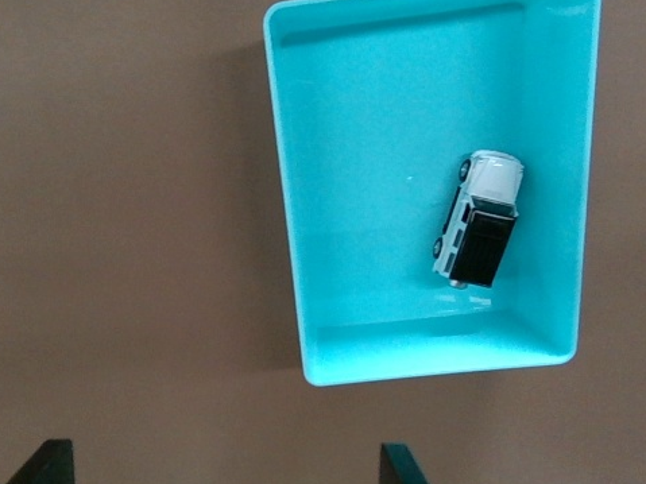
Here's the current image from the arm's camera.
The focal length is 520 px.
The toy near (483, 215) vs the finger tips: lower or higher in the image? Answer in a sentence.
In the image, the toy near (483, 215) appears higher than the finger tips.
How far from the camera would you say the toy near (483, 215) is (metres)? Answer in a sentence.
Its depth is about 0.473m.
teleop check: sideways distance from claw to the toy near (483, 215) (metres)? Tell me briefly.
About 0.211m to the right, I think.
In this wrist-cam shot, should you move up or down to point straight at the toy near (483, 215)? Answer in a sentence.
Move up in the image.
